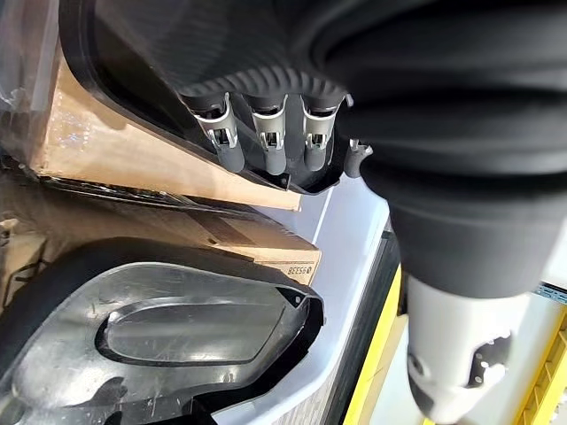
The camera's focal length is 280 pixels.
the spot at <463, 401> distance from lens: 0.068 meters.
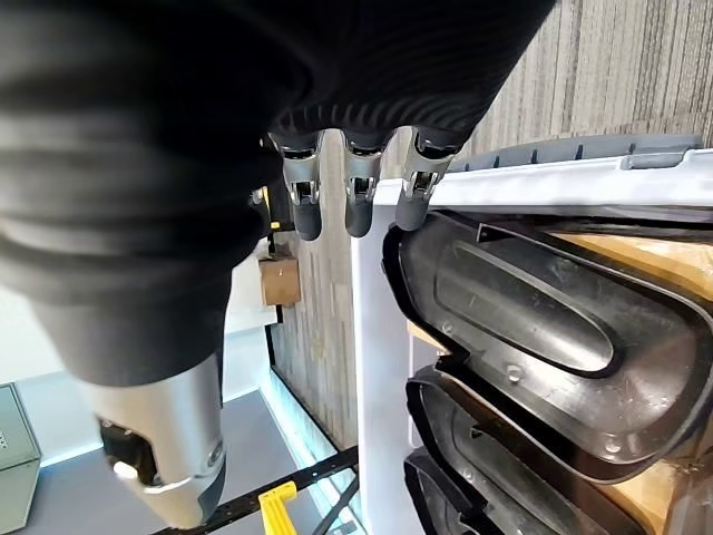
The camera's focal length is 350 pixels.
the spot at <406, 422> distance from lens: 0.515 meters.
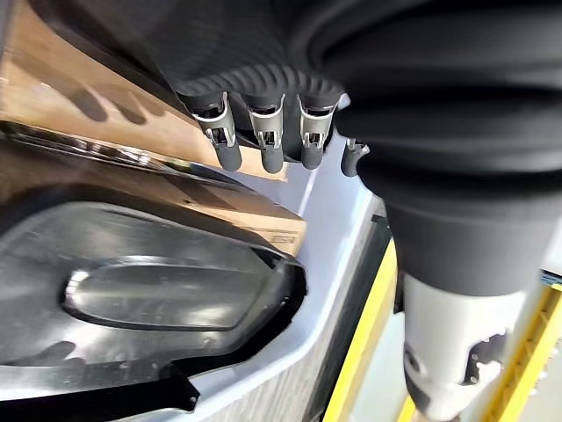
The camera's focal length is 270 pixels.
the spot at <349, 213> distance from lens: 0.387 meters.
